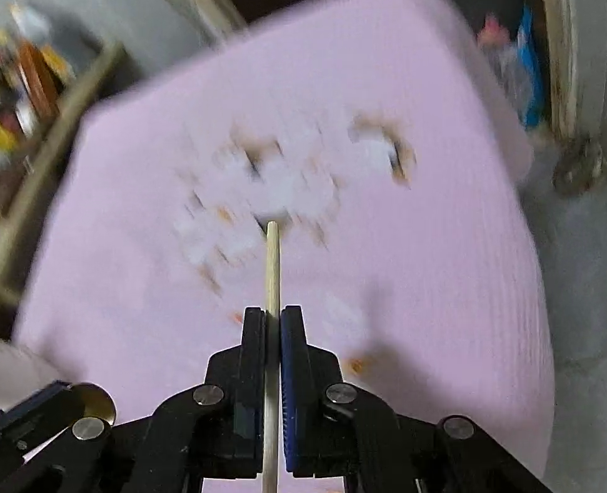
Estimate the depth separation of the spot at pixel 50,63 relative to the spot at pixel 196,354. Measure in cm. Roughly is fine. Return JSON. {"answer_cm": 43}
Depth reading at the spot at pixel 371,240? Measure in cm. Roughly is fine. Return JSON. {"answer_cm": 20}
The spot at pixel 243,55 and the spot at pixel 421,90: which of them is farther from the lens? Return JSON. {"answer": "spot at pixel 243,55"}
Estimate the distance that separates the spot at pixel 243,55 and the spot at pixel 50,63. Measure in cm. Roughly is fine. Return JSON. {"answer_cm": 61}
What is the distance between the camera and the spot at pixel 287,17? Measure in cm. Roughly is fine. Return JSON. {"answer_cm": 35}
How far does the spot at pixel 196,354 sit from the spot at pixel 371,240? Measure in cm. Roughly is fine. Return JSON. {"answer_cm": 12}
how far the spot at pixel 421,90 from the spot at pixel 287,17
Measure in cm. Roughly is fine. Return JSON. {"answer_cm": 21}
